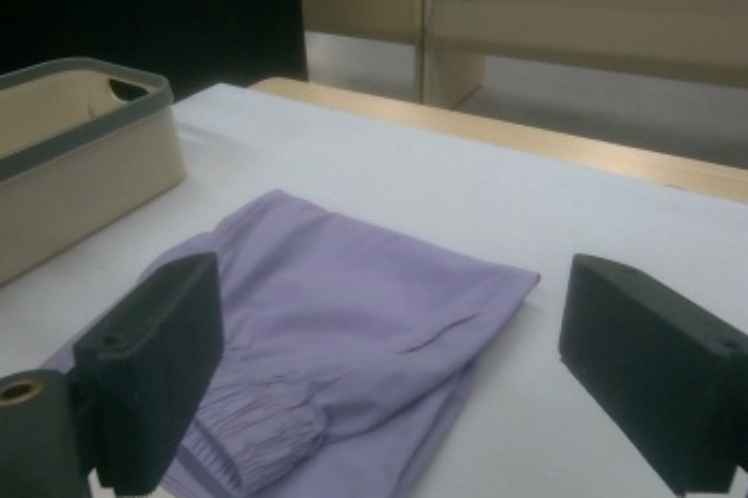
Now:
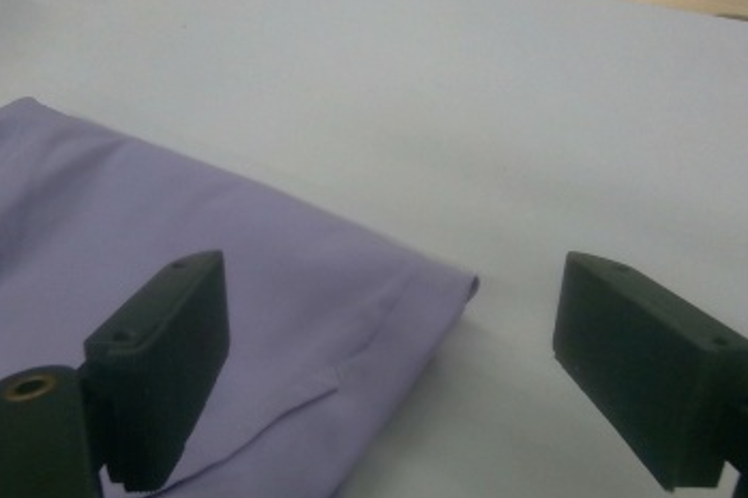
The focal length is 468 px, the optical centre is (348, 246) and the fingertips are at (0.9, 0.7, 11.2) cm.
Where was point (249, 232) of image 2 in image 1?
[406, 261]
